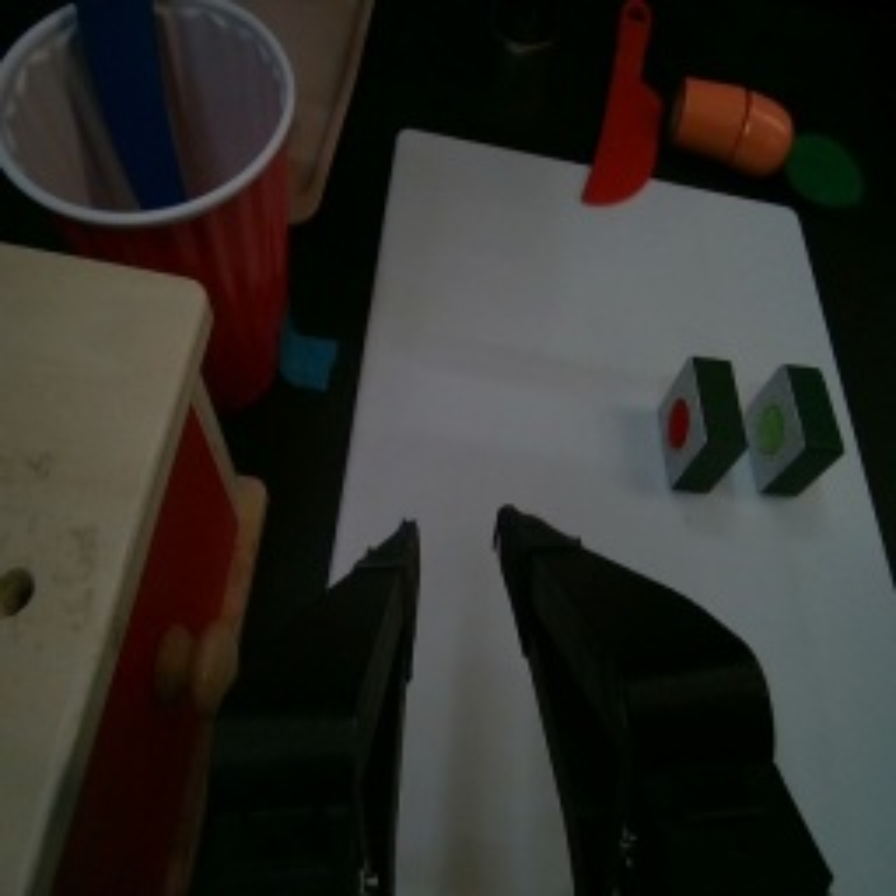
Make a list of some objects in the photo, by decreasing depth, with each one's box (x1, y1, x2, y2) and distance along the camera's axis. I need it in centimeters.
1. brown tray: [238, 0, 374, 224], 35.6 cm
2. red toy knife: [581, 0, 662, 203], 35.2 cm
3. green round object: [784, 133, 864, 206], 34.3 cm
4. orange toy cup: [668, 77, 794, 175], 32.9 cm
5. white board: [332, 133, 896, 896], 28.1 cm
6. blue tape piece: [280, 326, 340, 392], 26.5 cm
7. green round object: [756, 402, 784, 455], 25.2 cm
8. green block: [746, 364, 844, 497], 23.7 cm
9. red plastic cup: [0, 0, 294, 410], 21.5 cm
10. blue plastic utensil: [77, 0, 186, 210], 19.2 cm
11. wooden box with drawer: [0, 245, 266, 896], 12.7 cm

